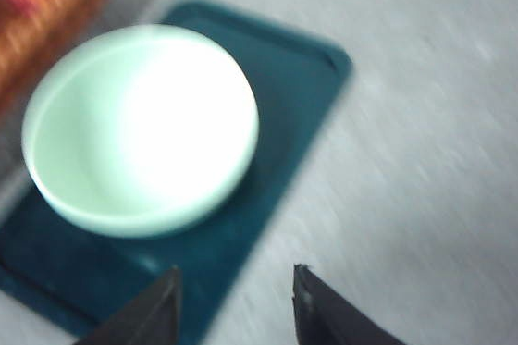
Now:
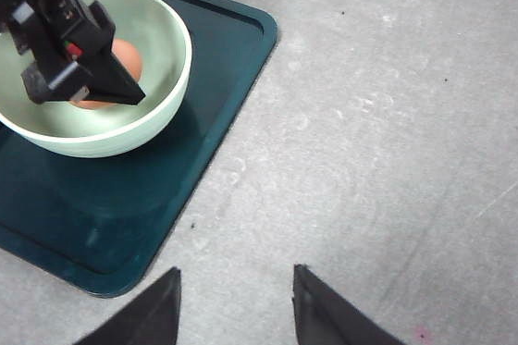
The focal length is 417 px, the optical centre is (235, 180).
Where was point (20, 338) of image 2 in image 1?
out of view
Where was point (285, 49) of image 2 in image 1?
[357, 87]
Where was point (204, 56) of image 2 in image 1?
[265, 96]
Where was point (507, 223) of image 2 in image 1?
out of view
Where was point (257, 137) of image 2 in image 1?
[322, 196]
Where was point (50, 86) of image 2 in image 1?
moved
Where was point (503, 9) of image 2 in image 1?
out of view
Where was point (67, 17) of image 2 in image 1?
moved
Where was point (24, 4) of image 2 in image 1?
moved
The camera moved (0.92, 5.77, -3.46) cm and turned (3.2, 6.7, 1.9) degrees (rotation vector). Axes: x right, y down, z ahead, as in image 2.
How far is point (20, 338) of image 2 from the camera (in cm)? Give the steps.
In image 1: out of view, so can't triangulate
Estimated depth ≈ 25.0 cm
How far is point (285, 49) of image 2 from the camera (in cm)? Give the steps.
In image 1: (357, 87)
Lens distortion: small
Without the rotation = (357, 87) rotated by (-3.2, -6.7, -1.9) degrees = (302, 110)
Parallax in y = 110 - 49 = 61 px
Pixels from centre = 110 - 180 = -70 px
Depth = (focal length * move down - pixels from centre * move ahead) / parallax = (417 * 5.77 - (-70) * (-3.46)) / 61 = (2406.09 - 242.2) / 61 = 2163.89 / 61 = 35.5 cm
